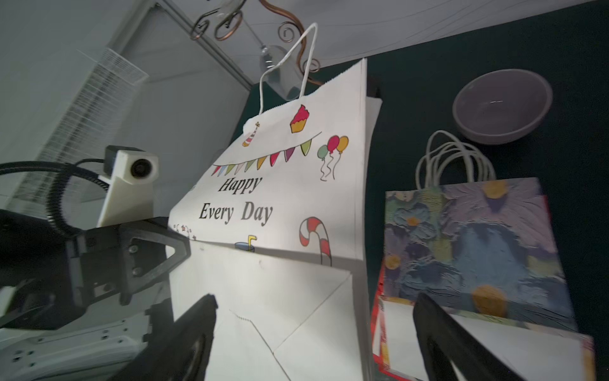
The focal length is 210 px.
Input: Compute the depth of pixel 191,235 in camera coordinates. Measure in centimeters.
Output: 19.8cm
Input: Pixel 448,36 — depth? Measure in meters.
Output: 0.494m
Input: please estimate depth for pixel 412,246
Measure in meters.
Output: 0.349m
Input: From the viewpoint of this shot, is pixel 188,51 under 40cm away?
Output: no
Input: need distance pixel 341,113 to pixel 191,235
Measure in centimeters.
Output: 16.8cm
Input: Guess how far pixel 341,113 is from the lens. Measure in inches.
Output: 6.1in
